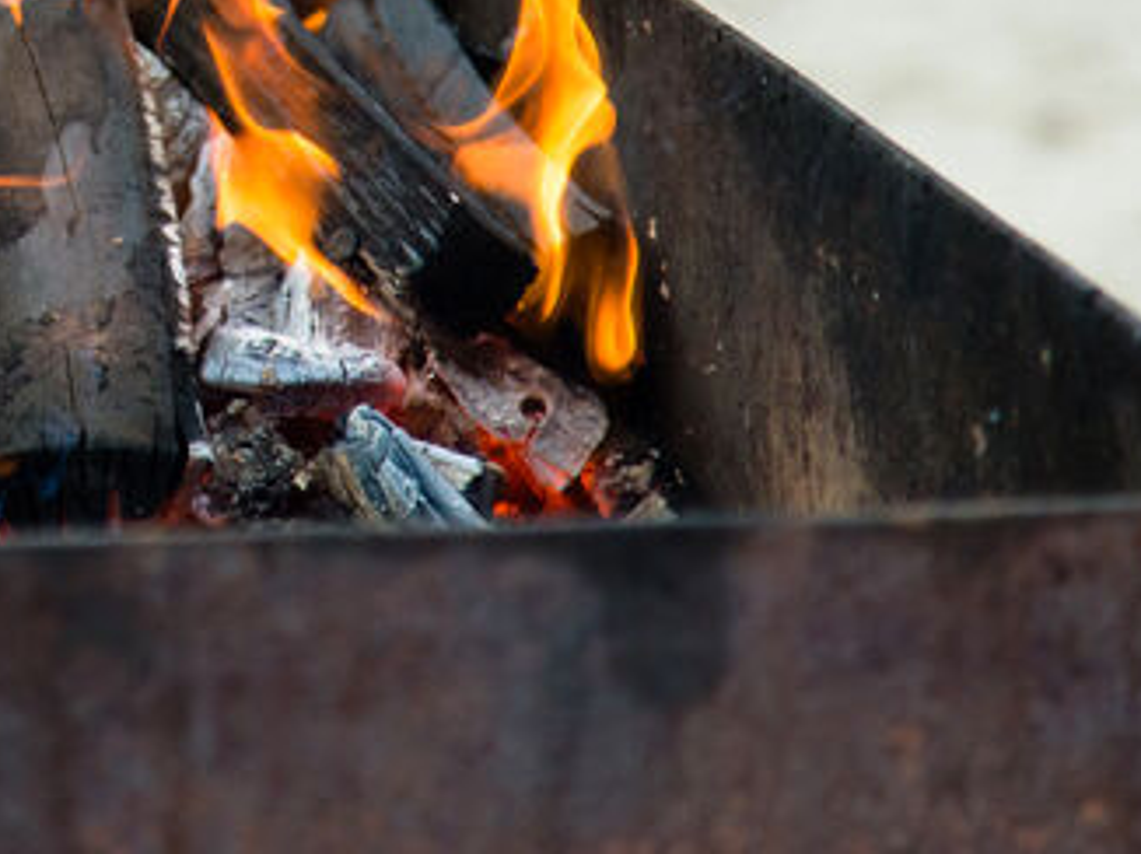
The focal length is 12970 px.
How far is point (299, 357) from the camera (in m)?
4.285
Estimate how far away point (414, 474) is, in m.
4.237
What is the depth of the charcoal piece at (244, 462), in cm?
426.5
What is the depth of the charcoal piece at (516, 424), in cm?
429.8
